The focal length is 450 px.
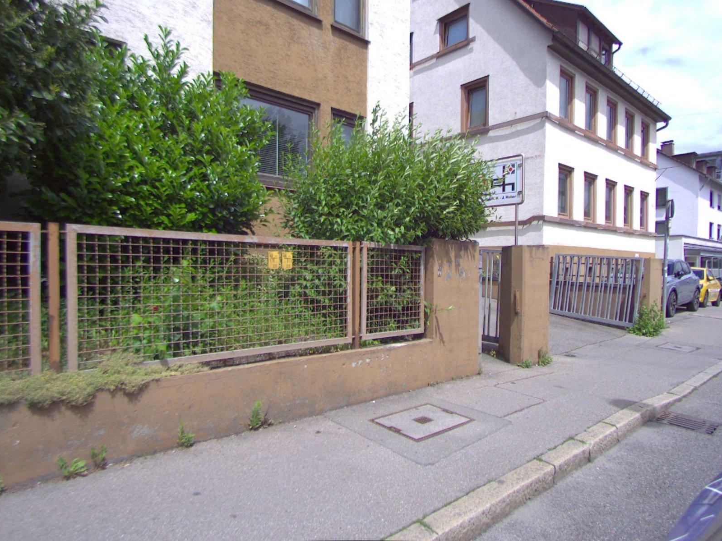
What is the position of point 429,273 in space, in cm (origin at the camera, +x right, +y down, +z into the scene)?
(78, 3, 505)

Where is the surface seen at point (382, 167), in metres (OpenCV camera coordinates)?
(0.25, -1.13, 5.10)

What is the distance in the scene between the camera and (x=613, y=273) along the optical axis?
10.5 meters

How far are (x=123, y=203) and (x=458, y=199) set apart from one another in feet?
11.3

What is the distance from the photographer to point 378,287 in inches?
189

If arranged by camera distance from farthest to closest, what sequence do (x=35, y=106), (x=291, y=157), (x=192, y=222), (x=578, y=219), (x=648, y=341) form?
(x=578, y=219) > (x=648, y=341) > (x=291, y=157) > (x=192, y=222) > (x=35, y=106)

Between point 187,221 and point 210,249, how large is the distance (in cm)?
38

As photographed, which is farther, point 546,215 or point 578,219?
point 578,219

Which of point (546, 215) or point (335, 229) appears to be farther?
point (546, 215)

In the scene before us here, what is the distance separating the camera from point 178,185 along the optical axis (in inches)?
166

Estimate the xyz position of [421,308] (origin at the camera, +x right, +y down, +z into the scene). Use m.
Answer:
(0.69, 0.41, 5.05)

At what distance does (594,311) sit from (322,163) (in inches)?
320

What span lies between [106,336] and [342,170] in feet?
9.26

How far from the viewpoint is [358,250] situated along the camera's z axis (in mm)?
4638

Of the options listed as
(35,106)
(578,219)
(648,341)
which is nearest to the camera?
(35,106)

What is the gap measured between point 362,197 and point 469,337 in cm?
440

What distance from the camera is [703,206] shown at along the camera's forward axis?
35.7 metres

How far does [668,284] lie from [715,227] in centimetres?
3847

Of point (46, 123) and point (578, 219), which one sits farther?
point (578, 219)

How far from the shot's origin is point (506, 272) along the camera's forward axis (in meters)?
6.80

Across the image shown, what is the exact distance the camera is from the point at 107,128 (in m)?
4.13

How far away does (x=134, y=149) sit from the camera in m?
4.06

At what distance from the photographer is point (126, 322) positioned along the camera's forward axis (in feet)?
10.9
